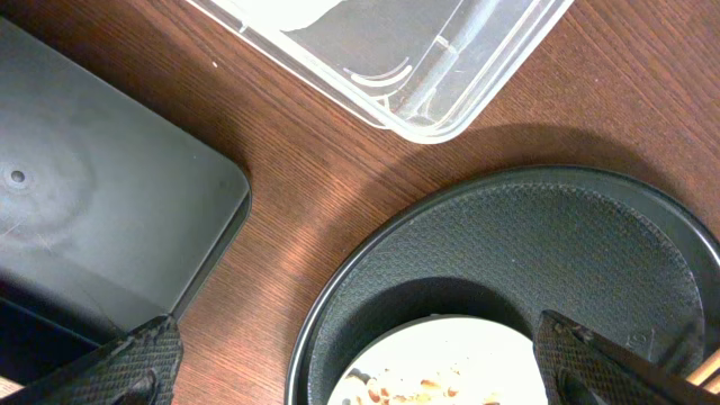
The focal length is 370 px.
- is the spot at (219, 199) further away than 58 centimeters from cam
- Nope.
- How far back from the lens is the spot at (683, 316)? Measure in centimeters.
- 29.8 centimeters.
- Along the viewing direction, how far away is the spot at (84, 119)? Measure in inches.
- 9.0 inches.
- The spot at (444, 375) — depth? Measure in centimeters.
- 27.8 centimeters.
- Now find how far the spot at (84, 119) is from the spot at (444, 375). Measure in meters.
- 0.305 meters.
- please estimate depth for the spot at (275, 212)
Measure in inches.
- 10.0 inches.
